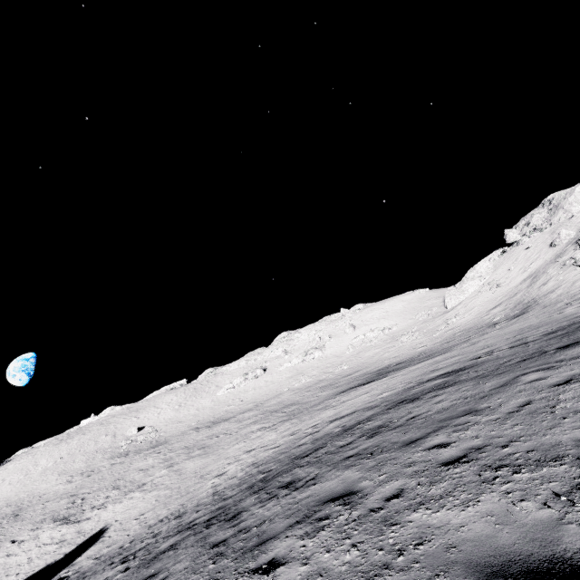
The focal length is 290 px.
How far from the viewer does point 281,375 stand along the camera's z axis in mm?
66625

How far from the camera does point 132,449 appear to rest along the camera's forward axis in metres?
51.3

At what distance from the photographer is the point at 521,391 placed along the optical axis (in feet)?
25.3

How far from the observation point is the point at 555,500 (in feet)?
10.8

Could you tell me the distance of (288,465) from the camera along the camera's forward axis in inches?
482

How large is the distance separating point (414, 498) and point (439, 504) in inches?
20.7

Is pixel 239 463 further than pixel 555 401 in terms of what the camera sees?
Yes

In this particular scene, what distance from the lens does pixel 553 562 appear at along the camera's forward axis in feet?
8.43

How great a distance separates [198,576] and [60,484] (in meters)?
56.3

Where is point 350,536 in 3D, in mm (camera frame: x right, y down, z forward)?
(921, 3758, 4430)

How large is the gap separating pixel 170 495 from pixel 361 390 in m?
18.5

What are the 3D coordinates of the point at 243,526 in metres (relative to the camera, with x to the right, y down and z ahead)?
(-1.20, 6.07, 7.43)

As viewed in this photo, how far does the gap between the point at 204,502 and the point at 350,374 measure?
35.1 metres

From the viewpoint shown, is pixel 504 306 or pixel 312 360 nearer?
pixel 504 306

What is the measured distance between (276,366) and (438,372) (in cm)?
5868

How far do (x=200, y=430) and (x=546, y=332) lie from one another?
162 ft

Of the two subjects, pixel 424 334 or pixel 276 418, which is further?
pixel 424 334

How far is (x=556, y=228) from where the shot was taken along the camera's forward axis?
4756 cm

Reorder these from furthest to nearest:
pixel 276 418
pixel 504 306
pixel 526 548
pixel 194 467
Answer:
pixel 504 306 → pixel 276 418 → pixel 194 467 → pixel 526 548

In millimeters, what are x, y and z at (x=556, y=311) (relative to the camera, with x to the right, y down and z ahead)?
(24043, 1919, 26125)

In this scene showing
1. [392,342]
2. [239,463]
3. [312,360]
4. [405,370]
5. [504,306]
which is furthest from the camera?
[312,360]

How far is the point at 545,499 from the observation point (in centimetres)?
339

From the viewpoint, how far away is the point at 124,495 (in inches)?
1196
